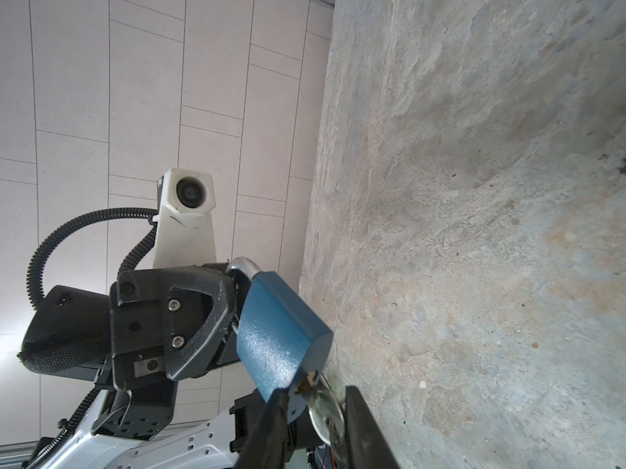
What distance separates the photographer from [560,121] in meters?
0.180

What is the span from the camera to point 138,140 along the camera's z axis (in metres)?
0.569

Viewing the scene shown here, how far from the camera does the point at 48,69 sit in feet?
1.679

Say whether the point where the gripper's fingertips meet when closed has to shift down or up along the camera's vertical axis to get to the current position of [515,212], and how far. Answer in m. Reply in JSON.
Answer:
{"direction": "up", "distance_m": 0.071}

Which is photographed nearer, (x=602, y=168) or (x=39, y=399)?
(x=602, y=168)

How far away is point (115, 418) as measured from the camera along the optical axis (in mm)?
240

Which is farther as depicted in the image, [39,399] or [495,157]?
[39,399]

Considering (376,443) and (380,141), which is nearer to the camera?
(376,443)

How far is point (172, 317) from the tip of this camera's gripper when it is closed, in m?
0.112

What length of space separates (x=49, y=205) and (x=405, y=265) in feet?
2.251

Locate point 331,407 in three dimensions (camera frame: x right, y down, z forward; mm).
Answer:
(7, 56, 87)

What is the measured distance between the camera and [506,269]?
0.651 ft

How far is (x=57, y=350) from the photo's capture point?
0.194 metres

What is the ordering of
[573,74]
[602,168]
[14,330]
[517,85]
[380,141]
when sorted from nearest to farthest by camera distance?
1. [602,168]
2. [573,74]
3. [517,85]
4. [380,141]
5. [14,330]

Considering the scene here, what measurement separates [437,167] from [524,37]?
104mm

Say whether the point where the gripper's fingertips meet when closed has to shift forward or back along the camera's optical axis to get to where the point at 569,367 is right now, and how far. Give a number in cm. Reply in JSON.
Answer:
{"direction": "forward", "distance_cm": 6.6}

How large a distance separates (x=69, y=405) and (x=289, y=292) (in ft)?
2.623

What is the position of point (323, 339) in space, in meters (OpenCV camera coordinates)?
(0.004, 0.034, 0.089)

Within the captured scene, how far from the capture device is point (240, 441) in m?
0.342

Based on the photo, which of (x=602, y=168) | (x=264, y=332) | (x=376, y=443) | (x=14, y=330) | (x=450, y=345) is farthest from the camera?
(x=14, y=330)

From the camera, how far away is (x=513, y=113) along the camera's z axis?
0.687ft

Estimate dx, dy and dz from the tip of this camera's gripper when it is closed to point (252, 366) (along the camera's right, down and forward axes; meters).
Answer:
(-0.023, -0.006, 0.014)

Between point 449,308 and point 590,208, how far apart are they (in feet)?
0.393

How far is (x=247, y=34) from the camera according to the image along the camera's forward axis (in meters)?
0.610

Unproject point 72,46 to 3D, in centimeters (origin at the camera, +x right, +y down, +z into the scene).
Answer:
(-45.3, -33.2, 51.9)

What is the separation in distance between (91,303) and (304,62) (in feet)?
2.108

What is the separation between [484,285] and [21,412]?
911 mm
